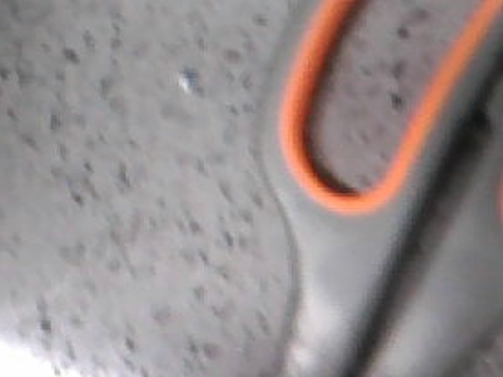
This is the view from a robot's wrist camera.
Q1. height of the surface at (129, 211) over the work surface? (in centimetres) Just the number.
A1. 0.0

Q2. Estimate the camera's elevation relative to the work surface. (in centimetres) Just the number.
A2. 15.5

